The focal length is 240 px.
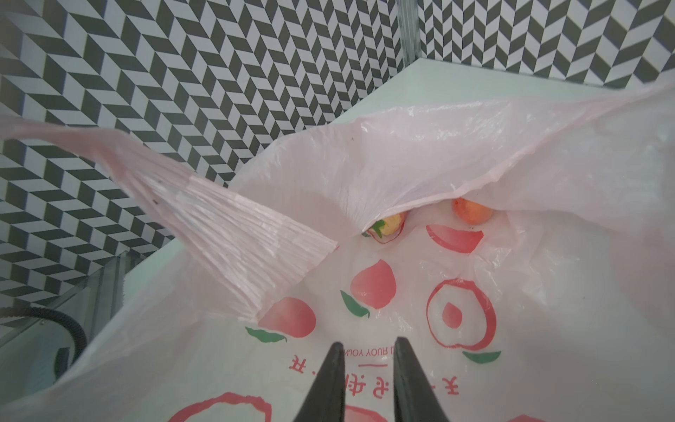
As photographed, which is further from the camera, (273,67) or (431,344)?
(273,67)

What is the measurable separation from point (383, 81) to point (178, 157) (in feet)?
1.538

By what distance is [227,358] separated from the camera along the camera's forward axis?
0.244m

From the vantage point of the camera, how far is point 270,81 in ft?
1.428

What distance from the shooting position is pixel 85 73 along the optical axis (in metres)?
0.305

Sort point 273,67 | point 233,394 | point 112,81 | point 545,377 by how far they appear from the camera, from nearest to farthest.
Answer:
1. point 545,377
2. point 233,394
3. point 112,81
4. point 273,67

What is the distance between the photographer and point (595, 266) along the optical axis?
193 mm

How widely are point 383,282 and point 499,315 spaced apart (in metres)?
0.102

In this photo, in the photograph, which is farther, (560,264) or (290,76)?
(290,76)

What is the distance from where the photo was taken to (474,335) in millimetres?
196

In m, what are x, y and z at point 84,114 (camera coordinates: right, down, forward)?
(-0.361, -0.126, 0.323)

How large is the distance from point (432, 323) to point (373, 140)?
159mm

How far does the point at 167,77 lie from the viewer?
0.352 m

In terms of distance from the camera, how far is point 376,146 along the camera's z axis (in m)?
0.202

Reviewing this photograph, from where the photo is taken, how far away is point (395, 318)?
0.221 metres

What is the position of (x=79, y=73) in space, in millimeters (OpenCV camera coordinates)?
(-343, -167, 302)

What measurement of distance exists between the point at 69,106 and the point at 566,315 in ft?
1.932

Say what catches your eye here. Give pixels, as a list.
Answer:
- bag (402, 164)
